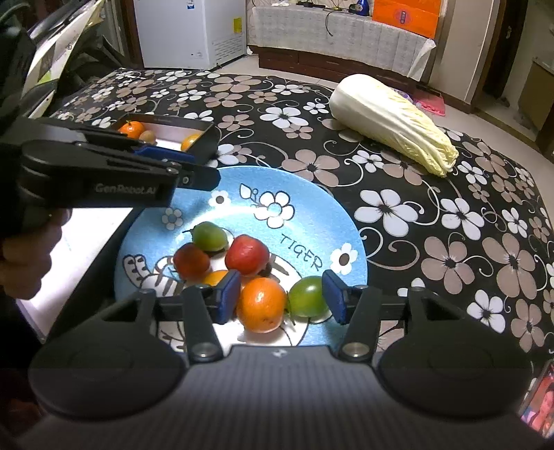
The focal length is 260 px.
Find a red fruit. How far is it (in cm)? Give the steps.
Pixel: (247, 255)
Edges: (229, 248), (266, 264)
Apparent size = √((266 - 229)² + (264 - 248)²) = 40 px
Actual size ≈ 3.2 cm
Distance = focal length · actual size / apparent size = 260 · 3.2 / 40 = 20.8 cm
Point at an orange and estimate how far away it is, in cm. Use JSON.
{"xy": [262, 300], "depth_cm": 16.3}
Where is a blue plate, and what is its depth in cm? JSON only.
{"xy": [308, 233], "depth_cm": 24.1}
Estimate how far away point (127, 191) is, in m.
0.110
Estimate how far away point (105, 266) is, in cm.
18.4
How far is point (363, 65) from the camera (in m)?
1.430
